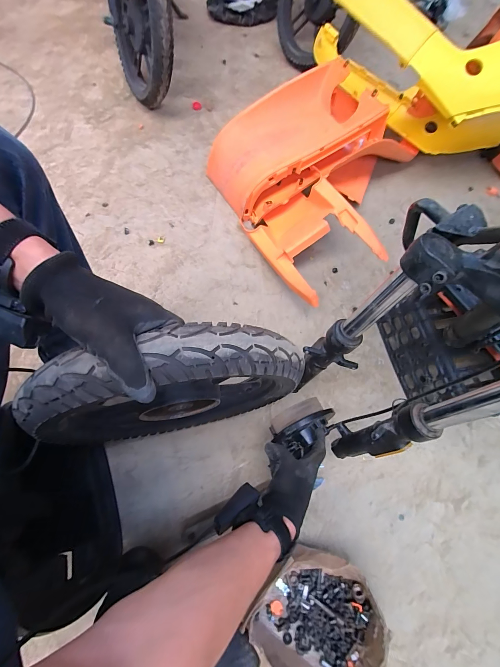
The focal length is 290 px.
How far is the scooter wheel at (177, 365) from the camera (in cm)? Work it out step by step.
Opposite edges: (14, 417), (297, 348)
Physical size ≈ 42.6 cm
Size in the image = √((297 - 14)² + (417 - 348)²) = 291 px
Distance = focal length × physical size / size in the image = 290 × 42.6 / 291 = 42.5 cm
